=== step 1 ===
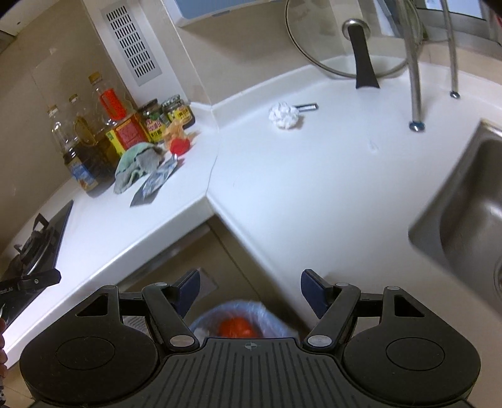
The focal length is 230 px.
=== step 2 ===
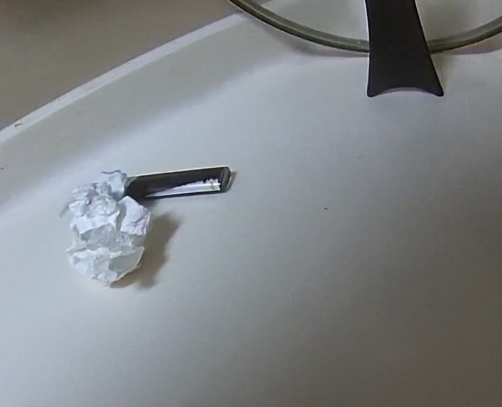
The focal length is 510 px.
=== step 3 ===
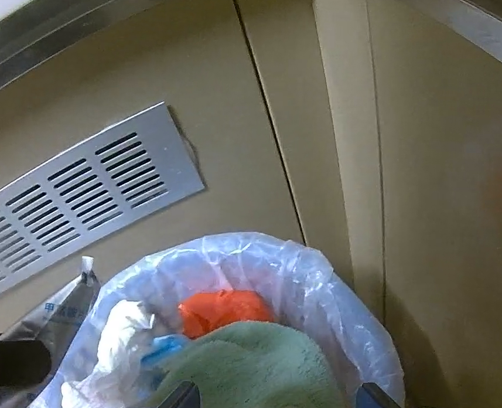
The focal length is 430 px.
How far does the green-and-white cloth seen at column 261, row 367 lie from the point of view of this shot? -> around 0.224 m
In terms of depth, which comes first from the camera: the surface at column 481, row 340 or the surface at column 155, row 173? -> the surface at column 481, row 340
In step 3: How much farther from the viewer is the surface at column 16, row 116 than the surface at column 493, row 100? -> around 0.113 m
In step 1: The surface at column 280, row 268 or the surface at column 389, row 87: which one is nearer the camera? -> the surface at column 280, row 268
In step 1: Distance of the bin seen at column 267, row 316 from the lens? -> around 0.416 m
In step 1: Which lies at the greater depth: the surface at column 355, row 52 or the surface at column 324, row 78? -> the surface at column 324, row 78
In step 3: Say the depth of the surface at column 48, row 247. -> around 0.303 m
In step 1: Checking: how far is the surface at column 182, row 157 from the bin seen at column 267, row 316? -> around 0.364 m
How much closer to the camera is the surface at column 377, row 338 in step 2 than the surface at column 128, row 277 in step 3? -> 0.101 m
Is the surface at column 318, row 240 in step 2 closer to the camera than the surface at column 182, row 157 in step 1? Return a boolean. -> true
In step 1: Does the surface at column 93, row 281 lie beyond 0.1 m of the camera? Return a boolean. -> true
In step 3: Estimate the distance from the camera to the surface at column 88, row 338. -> around 0.297 m
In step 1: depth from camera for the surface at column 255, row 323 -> around 0.441 m
